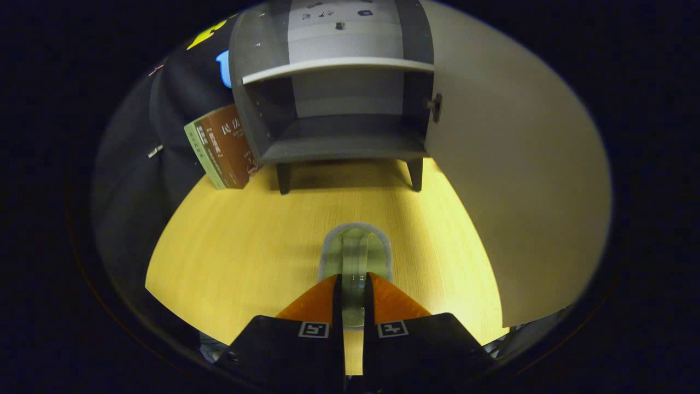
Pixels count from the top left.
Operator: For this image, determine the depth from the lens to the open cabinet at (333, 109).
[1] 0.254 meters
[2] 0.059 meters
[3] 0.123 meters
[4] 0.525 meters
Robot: 4
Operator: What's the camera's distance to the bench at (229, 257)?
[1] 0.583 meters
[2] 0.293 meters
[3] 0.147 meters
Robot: 2
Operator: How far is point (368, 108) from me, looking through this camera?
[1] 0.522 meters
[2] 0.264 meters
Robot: 1
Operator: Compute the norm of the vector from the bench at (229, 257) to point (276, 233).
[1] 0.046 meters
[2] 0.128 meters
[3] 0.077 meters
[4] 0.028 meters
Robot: 2
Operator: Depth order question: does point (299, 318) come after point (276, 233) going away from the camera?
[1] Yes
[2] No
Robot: 2
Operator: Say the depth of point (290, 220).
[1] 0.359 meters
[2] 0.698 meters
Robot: 1
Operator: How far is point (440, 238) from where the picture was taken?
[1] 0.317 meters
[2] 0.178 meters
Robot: 1
